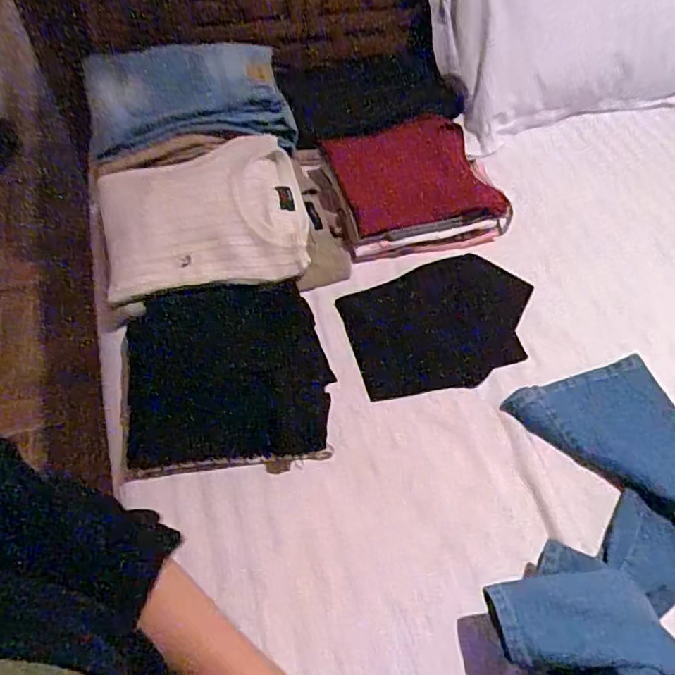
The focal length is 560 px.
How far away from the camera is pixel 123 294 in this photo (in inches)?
28.79

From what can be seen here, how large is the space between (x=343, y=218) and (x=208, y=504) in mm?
460

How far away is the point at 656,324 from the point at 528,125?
0.44 m

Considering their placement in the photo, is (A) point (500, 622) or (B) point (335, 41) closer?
(A) point (500, 622)

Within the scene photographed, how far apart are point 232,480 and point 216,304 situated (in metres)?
0.24

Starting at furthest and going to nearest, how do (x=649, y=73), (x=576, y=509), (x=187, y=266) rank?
(x=649, y=73)
(x=187, y=266)
(x=576, y=509)

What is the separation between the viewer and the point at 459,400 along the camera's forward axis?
705 mm

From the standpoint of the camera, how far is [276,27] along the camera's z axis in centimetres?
106.7

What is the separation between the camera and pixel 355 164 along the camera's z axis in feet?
3.04

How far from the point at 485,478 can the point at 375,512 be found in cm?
13.8

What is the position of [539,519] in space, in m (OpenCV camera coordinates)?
(0.226, 0.204, 0.623)

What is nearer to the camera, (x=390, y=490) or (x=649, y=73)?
(x=390, y=490)

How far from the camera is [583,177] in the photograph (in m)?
0.94

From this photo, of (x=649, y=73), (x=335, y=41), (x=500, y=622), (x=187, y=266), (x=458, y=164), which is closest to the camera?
(x=500, y=622)

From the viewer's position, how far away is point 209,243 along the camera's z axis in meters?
0.75

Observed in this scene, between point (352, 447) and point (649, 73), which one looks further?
point (649, 73)

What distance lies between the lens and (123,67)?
880 mm

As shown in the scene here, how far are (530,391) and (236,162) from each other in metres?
0.53

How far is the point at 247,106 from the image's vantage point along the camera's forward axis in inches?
35.23

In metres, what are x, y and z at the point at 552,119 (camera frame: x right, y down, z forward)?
(0.397, -0.403, 1.028)

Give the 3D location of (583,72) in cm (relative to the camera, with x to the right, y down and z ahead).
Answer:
(44.4, -47.9, 100.3)

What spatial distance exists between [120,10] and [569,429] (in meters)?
0.96

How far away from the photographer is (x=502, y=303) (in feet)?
2.53
